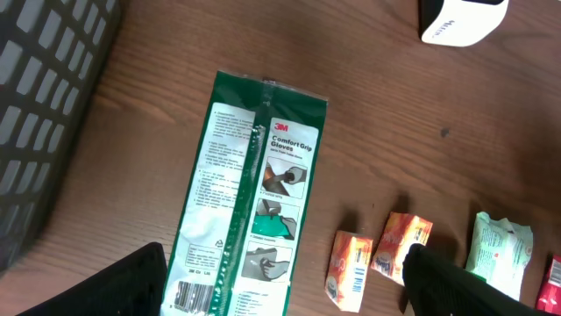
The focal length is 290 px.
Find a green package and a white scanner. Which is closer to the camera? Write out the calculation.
Green package: pixel (232, 260), depth ≈ 30.8 cm
White scanner: pixel (458, 21), depth ≈ 35.3 cm
Depths: 30.8 < 35.3
Closer to the camera: green package
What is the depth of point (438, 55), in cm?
39.8
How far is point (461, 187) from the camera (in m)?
0.383
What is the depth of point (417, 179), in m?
0.373
